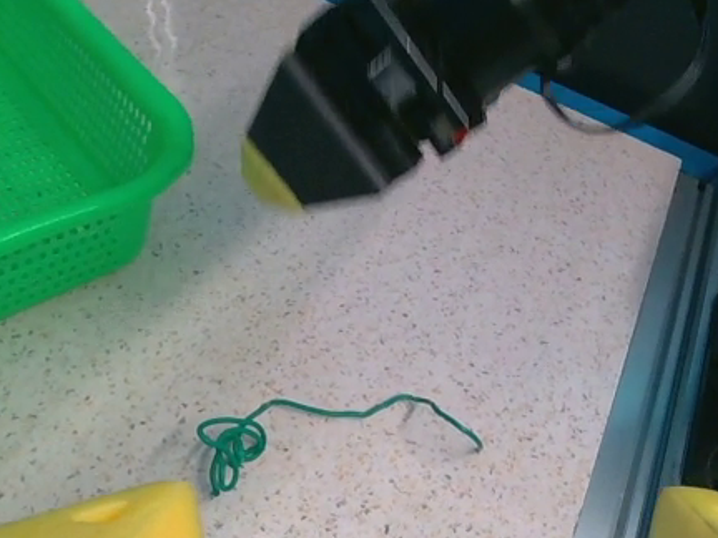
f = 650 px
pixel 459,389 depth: 41.2 cm
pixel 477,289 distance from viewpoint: 47.0 cm
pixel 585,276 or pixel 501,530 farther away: pixel 585,276
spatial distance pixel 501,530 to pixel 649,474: 11.2 cm
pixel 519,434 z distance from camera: 39.6 cm
